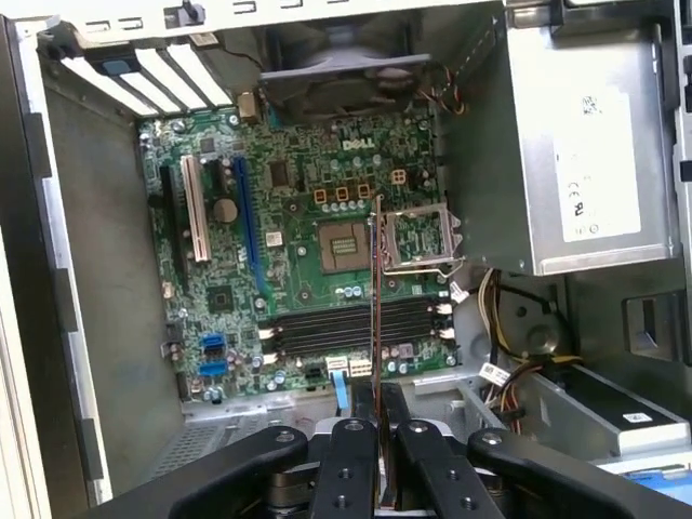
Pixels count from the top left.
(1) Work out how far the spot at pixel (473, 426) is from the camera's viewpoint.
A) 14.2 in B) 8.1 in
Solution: A
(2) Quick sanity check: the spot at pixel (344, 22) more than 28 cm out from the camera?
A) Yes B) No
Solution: B
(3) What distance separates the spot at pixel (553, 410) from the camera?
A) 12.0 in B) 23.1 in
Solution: A
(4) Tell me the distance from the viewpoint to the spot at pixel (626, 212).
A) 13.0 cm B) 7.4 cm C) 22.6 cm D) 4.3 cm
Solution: C
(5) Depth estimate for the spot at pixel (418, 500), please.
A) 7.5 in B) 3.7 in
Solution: B
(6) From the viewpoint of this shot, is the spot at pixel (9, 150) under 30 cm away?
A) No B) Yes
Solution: B
